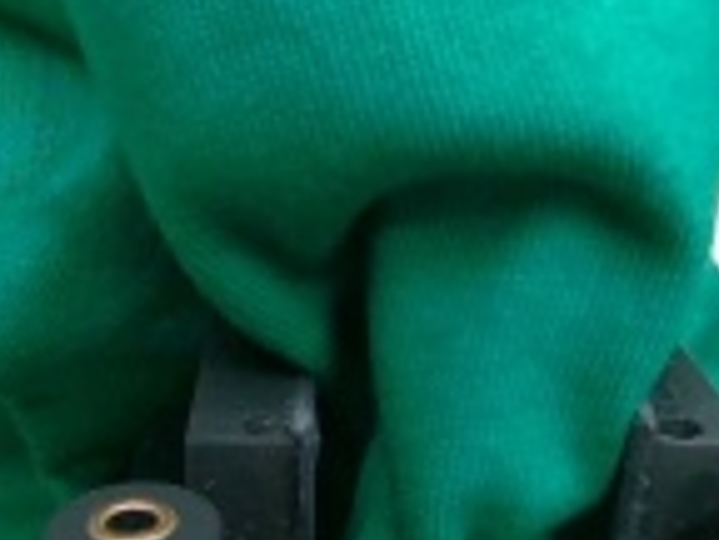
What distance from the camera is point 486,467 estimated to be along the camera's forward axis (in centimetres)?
7.9

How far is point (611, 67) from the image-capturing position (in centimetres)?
7.3

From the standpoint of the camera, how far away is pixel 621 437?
0.266 ft

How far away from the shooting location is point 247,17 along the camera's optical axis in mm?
73

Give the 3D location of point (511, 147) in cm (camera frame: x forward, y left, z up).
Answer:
(7.3, -1.0, 0.8)

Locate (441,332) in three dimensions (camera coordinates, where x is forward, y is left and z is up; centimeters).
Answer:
(7.9, -0.6, -0.5)

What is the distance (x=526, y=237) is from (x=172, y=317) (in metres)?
0.034

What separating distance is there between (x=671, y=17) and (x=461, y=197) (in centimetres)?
1.9

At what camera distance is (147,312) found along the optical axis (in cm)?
9.4

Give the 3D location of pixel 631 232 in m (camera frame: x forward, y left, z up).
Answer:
(0.078, -0.019, 0.003)

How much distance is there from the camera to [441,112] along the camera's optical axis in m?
0.072

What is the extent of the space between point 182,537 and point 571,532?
3.2cm

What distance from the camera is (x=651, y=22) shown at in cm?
7.5

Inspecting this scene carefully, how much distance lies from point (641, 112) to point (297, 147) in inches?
0.92

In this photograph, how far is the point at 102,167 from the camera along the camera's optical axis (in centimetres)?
9.2

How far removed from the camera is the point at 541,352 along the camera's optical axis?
7.9 centimetres
